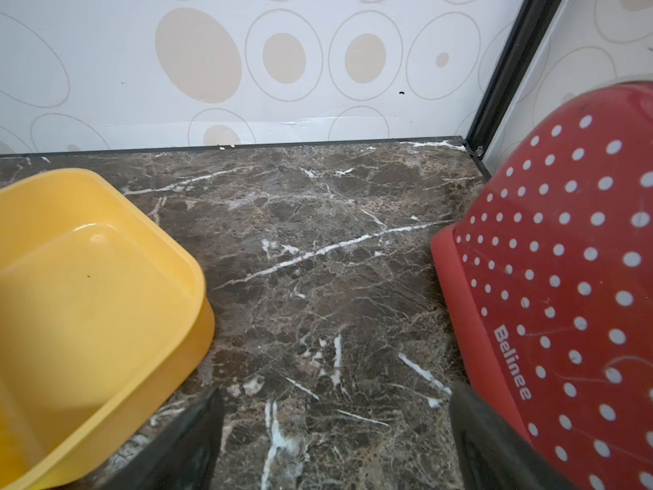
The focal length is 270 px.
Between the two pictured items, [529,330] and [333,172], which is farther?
[333,172]

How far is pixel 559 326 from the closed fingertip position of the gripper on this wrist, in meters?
0.139

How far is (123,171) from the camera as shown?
38.0 cm

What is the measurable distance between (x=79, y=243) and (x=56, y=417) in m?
0.164

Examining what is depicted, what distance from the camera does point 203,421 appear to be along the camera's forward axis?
0.084m

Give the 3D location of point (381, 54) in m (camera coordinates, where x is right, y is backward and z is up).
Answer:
(0.077, -0.378, 0.248)

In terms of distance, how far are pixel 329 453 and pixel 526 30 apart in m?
0.493

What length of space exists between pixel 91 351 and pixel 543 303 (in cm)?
33.7

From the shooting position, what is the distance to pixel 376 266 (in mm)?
292

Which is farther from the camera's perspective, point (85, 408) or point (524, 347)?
point (85, 408)

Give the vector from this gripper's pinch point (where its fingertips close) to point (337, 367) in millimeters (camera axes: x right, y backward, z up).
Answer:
(6, -137, -46)

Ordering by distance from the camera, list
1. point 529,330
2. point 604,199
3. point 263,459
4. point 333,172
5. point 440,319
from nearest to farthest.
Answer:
point 604,199, point 529,330, point 263,459, point 440,319, point 333,172

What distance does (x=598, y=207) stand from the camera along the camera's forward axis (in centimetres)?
13.5

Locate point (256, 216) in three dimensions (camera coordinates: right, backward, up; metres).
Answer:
(-0.084, -0.333, 0.033)

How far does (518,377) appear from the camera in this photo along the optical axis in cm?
17.3

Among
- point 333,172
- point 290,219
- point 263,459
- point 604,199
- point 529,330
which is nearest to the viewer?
point 604,199

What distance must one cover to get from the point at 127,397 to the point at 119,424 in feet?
0.101

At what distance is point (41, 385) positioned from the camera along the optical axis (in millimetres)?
220

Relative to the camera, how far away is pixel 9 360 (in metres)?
0.231

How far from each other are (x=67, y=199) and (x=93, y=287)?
9.4cm

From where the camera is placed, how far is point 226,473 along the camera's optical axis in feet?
0.631

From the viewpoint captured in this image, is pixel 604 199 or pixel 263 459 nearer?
pixel 604 199

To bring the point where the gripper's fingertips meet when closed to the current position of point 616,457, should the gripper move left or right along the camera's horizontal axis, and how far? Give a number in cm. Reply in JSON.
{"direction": "right", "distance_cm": 12.9}

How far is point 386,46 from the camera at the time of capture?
370 millimetres

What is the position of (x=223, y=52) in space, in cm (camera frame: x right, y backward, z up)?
(-13.6, -36.6, 23.8)

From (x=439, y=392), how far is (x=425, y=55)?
1.307 feet

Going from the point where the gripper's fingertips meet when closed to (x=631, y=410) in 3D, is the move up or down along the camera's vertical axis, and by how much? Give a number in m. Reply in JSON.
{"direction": "down", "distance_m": 0.019}
